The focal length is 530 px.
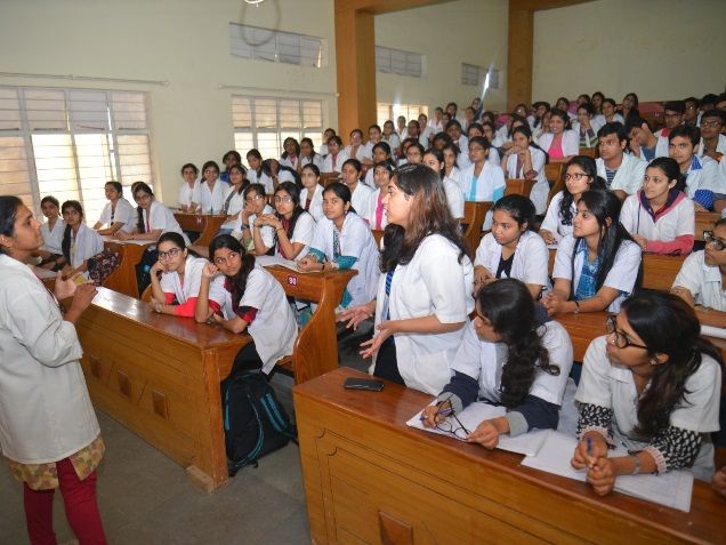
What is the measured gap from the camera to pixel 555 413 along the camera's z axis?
5.45ft

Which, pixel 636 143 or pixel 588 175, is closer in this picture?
pixel 588 175

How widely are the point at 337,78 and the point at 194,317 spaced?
7922mm

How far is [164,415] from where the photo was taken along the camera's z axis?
2.75 metres

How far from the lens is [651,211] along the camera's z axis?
10.1ft

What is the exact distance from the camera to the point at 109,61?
264 inches

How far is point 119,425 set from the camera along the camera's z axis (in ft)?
10.4

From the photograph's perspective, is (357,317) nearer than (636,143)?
Yes

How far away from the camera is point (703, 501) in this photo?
1.25 m

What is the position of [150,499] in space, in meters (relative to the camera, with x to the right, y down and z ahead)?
(-1.00, 1.06, 2.47)

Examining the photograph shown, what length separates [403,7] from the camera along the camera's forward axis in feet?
28.9

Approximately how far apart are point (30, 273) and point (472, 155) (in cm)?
462

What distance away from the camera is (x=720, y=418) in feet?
5.86

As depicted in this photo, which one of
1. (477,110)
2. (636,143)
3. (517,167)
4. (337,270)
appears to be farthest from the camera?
(477,110)

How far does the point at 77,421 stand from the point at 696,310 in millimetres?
2325

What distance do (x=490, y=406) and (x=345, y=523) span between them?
659 mm

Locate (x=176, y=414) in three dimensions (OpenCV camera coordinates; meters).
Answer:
(-0.94, 0.71, 2.67)

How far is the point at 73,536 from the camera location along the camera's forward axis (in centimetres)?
229

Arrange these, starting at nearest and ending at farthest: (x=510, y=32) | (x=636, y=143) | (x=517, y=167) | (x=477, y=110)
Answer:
(x=636, y=143) < (x=517, y=167) < (x=477, y=110) < (x=510, y=32)

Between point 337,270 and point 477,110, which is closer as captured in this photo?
point 337,270

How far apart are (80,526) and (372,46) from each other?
30.8ft

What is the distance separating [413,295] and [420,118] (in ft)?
27.9

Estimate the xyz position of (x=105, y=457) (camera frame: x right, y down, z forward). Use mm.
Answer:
(-1385, 995, 2838)
